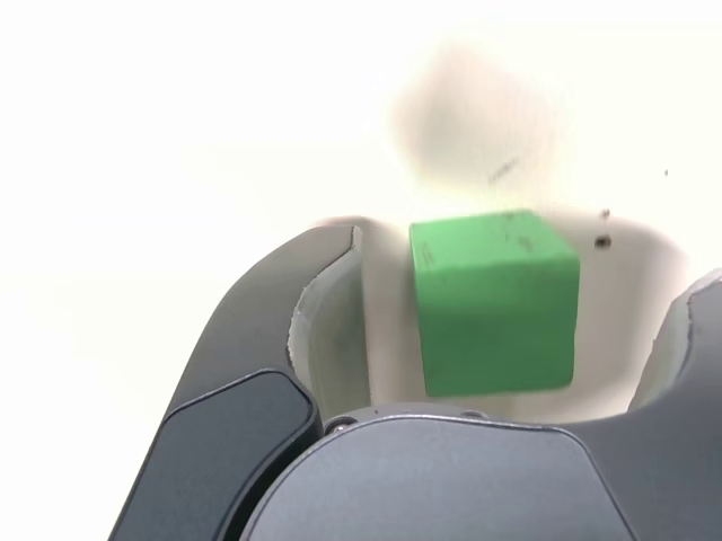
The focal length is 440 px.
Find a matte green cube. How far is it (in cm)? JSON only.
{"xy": [494, 275], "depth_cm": 11.1}
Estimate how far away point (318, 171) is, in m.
0.142
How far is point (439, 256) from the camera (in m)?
0.118
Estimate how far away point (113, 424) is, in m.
0.192
